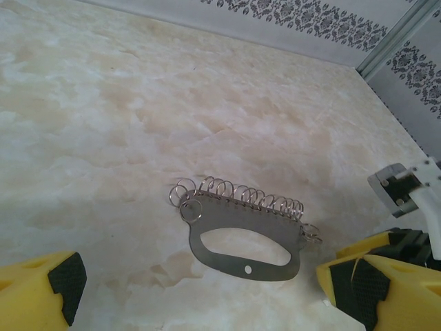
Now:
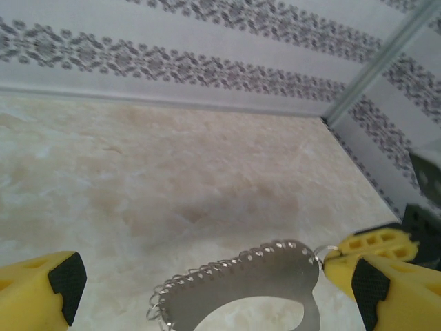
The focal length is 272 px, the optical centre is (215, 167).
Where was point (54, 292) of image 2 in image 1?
on the gripper
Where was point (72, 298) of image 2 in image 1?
on the gripper
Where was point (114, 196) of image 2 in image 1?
[128, 93]
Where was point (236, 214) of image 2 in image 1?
[263, 134]
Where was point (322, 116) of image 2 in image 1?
[356, 69]
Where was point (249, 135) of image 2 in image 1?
[278, 67]
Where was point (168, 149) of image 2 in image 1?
[190, 63]
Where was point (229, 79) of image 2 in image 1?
[260, 5]
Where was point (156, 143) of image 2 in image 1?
[177, 56]
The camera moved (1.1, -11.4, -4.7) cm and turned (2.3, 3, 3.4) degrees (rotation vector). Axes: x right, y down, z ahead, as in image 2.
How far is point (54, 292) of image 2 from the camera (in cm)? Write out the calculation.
Same point in image 1: it moves with the camera, so can't triangulate
Depth by eye ≈ 8.0 cm
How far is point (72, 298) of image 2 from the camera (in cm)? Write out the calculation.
Same point in image 1: it moves with the camera, so can't triangulate
Depth by eye ≈ 8.9 cm
